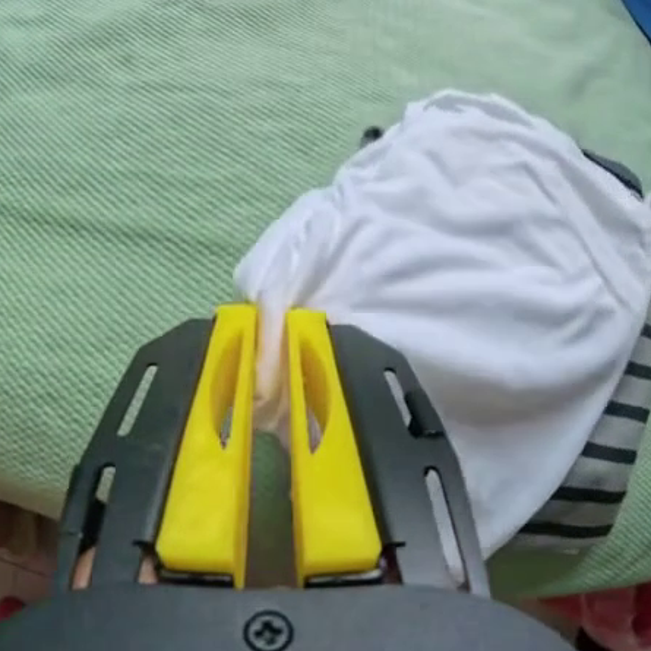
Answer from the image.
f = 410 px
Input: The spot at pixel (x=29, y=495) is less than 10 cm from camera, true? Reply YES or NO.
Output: NO.
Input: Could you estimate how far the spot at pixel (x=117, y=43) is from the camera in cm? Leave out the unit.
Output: 33.3
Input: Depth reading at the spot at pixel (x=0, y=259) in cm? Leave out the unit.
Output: 26.6
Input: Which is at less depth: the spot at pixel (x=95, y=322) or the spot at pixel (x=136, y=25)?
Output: spot at pixel (x=95, y=322)
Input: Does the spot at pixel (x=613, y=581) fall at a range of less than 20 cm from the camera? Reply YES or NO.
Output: NO.
